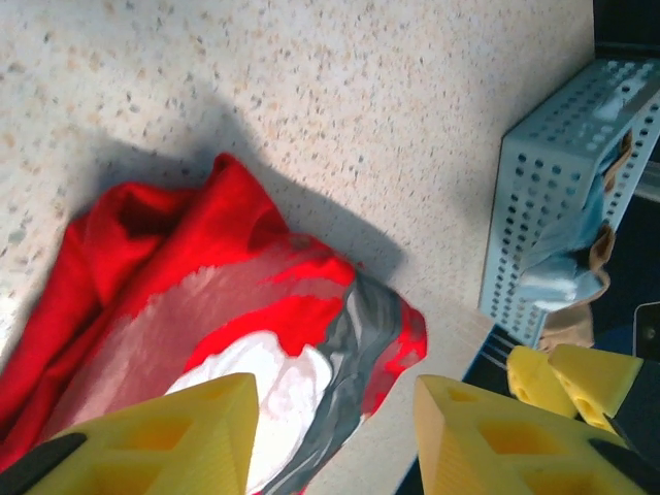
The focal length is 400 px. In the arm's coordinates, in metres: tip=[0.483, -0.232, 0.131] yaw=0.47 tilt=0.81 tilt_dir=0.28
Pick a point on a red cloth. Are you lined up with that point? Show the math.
Red cloth: pixel (147, 239)
Spot straight below the gripper: (158, 241)
Offset right in the picture ≈ -0.003 m
Offset up in the picture ≈ 0.001 m
Picture right, in the arm's axes = (cos(yaw), sin(yaw)) = (cos(0.47), sin(0.47)) = (0.892, 0.453)
Picture up, in the arm's axes = (-sin(yaw), cos(yaw)) = (-0.453, 0.892)
Move = offset right × picture right + offset up × picture up = -0.003 × (0.892, 0.453) + 0.001 × (-0.453, 0.892) = (-0.003, 0.000) m
Target = tip + move = (0.483, -0.232) + (-0.003, 0.000) = (0.480, -0.232) m
Length of the move = √((-0.003)² + 0.000²) = 0.003 m
Lined up (within 0.02 m)? 0.003 < 0.02, so yes
